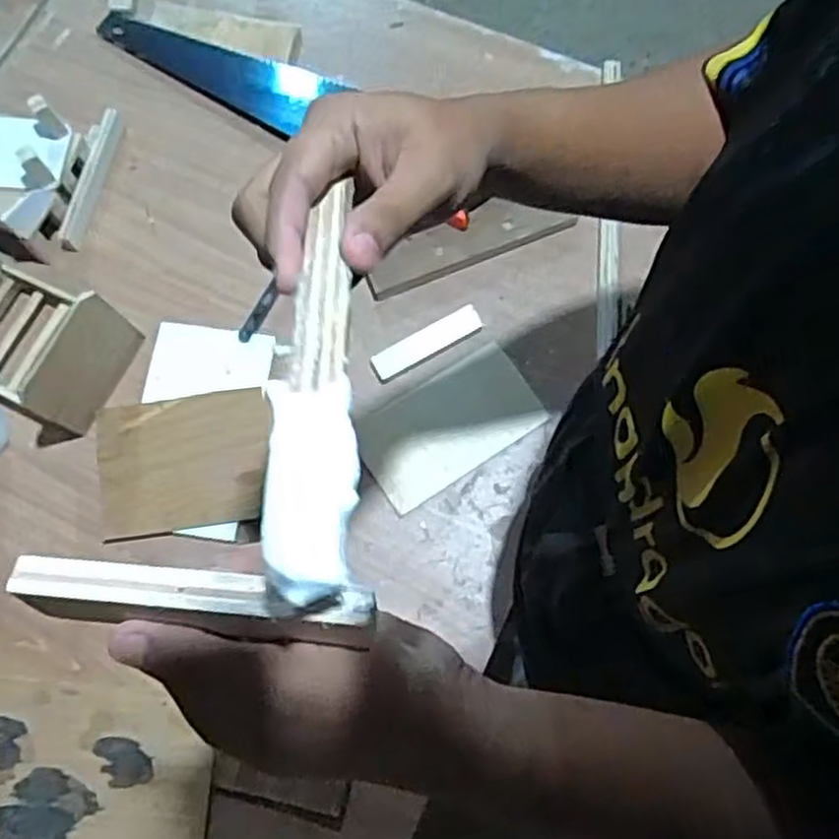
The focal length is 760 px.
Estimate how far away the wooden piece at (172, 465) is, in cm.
75.2
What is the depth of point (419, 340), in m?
0.781
